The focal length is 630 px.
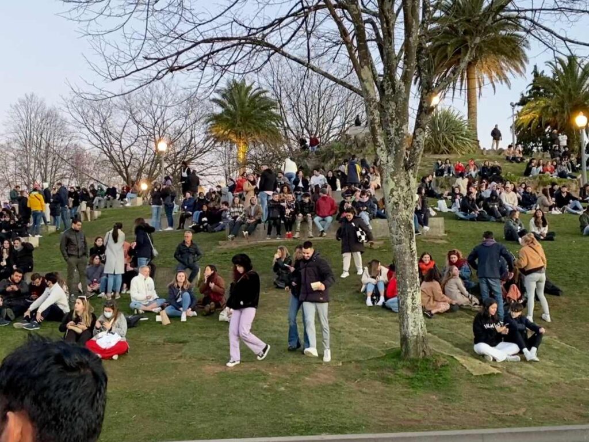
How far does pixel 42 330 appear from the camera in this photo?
12.6 meters

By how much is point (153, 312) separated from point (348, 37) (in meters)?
7.43

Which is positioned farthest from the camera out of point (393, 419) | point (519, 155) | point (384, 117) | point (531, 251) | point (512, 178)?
point (519, 155)

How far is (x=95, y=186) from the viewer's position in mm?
43031

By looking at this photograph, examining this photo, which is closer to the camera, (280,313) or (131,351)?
(131,351)

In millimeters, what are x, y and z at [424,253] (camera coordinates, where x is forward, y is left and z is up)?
(14852, -3057, -762)

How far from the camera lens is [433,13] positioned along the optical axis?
10.4 metres

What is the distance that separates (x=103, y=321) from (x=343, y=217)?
724 cm

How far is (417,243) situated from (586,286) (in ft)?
17.3

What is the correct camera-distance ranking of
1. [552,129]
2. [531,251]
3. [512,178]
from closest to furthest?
1. [531,251]
2. [512,178]
3. [552,129]

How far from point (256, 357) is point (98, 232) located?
1824cm

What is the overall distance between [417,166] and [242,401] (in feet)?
14.3

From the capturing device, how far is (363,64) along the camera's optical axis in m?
9.86

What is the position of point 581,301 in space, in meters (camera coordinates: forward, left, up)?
(14.15, -6.42, -1.79)

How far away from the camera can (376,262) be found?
14375mm

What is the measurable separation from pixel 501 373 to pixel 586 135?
38.6 metres

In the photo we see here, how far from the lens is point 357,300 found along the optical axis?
1447cm

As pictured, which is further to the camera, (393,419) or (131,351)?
(131,351)

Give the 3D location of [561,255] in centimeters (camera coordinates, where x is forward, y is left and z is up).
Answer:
(1792, -755, -99)

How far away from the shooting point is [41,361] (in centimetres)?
172

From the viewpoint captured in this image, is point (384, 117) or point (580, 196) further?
point (580, 196)

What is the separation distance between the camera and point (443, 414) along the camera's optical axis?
8.13 m

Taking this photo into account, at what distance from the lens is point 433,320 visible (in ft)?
42.2
